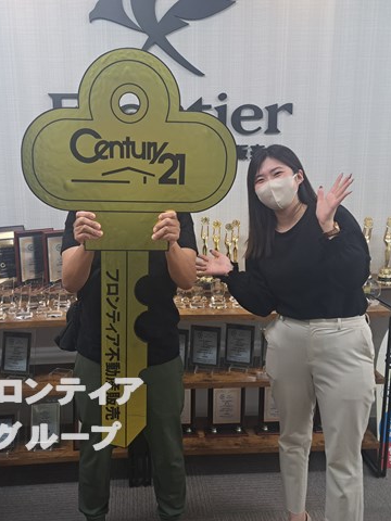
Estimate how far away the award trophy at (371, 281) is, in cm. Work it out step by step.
Edges: (367, 217), (370, 302)
Physical span ≈ 47.6 cm
Apparent span = √((370 − 367)² + (302 − 217)²) = 85 px
Focal length ≈ 480 px
Distance = focal length × physical span / apparent span = 480 × 47.6 / 85 = 268.8 cm
